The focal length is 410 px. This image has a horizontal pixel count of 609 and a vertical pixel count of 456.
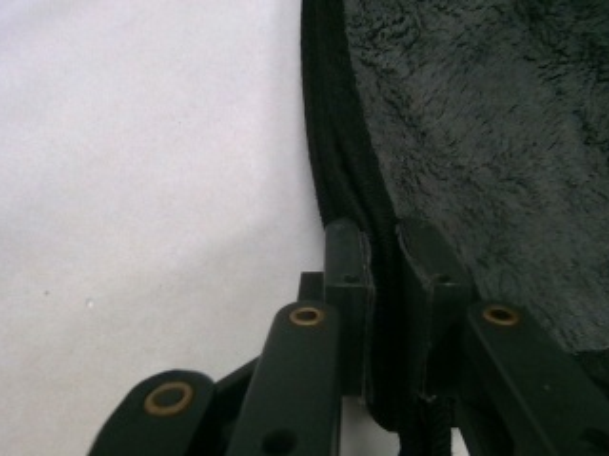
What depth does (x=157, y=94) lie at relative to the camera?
128mm

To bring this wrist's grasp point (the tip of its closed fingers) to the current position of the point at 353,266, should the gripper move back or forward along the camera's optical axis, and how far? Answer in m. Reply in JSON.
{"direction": "back", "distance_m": 0.034}

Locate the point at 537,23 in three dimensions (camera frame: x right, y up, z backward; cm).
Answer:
(8.3, 7.3, -14.0)

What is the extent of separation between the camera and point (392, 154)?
0.10 meters

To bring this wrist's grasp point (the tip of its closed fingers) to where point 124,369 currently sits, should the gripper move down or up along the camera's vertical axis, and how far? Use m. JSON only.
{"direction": "down", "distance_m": 0.026}

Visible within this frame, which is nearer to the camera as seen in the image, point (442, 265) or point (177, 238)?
point (442, 265)

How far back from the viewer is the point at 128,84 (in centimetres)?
12.8

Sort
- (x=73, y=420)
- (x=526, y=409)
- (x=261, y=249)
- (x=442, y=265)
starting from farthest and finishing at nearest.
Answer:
(x=261, y=249) > (x=73, y=420) > (x=442, y=265) > (x=526, y=409)

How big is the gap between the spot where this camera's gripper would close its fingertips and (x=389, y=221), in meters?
0.02

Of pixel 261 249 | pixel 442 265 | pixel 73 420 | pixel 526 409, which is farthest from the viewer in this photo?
pixel 261 249

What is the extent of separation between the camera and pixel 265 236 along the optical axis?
0.12 meters

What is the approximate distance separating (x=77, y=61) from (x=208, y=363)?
9.7 centimetres

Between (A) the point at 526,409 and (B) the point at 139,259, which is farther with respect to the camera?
(B) the point at 139,259

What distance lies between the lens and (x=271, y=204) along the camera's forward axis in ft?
0.40

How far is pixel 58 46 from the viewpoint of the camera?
0.13m

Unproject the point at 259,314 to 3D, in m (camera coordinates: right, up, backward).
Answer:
(-0.012, -0.023, -0.111)

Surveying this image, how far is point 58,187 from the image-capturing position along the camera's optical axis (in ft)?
0.37

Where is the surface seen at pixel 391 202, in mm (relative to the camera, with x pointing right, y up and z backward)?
(21, 6, -97)

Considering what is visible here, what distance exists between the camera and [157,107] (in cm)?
12.7

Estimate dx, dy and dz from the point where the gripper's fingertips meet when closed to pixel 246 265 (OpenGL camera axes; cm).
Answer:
(-3.4, -0.3, -0.3)

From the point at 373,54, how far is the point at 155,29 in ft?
0.24

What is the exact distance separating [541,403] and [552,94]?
0.374 ft

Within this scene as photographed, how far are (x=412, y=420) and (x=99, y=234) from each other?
8.8 centimetres

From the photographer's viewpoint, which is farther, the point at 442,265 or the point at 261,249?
the point at 261,249

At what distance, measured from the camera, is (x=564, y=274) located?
0.321 ft

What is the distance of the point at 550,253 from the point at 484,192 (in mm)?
23
